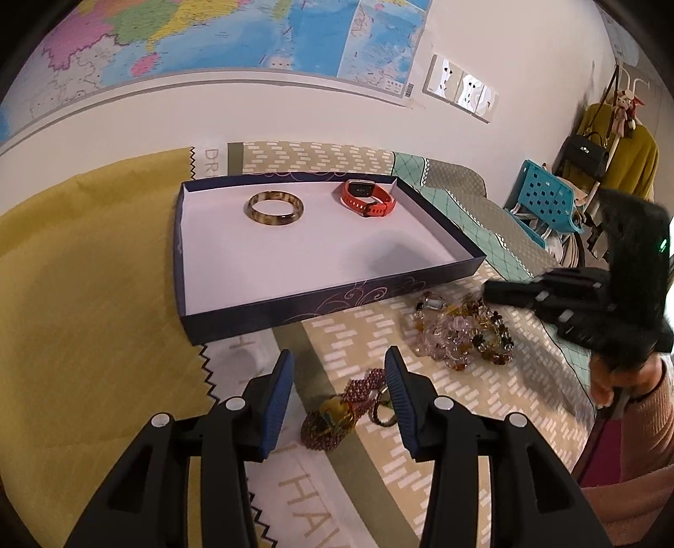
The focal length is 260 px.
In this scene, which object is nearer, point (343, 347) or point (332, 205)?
point (343, 347)

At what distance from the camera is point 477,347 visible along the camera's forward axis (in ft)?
0.666

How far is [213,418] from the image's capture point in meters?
0.066

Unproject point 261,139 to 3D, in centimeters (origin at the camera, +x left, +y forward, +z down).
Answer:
(11.2, 32.0, -22.3)

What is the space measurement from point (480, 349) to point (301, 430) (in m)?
0.165

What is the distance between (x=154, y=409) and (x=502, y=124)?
85.2 cm

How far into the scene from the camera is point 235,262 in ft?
0.673

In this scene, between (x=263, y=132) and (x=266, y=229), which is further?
(x=263, y=132)

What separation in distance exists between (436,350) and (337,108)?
37.3 cm

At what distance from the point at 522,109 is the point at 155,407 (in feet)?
3.116

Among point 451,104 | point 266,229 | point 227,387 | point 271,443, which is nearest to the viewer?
point 271,443

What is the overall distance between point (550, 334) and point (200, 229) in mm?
421

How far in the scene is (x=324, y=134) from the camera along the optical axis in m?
0.360

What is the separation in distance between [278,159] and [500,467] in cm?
39.8

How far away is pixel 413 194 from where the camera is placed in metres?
0.338

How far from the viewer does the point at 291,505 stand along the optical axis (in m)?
0.100

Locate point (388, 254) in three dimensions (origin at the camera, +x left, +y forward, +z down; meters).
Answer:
(-0.052, 0.261, -0.038)

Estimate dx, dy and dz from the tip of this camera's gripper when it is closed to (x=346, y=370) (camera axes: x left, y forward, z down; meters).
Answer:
(-0.006, 0.035, 0.017)

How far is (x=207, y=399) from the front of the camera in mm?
128

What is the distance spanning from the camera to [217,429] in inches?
2.45

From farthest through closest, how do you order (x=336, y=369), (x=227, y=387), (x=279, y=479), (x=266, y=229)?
(x=266, y=229)
(x=336, y=369)
(x=227, y=387)
(x=279, y=479)

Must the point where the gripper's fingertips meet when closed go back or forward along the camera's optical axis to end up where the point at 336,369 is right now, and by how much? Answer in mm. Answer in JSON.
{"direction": "forward", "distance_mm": 34}

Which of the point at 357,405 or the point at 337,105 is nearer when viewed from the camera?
the point at 357,405

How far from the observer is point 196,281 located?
18.1cm

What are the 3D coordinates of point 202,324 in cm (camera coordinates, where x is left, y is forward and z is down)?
(8.0, 13.8, 2.0)

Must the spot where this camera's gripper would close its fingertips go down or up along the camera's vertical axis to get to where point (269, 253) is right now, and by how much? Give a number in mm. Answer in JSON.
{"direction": "up", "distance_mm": 68}

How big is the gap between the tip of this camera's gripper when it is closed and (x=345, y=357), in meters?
0.044
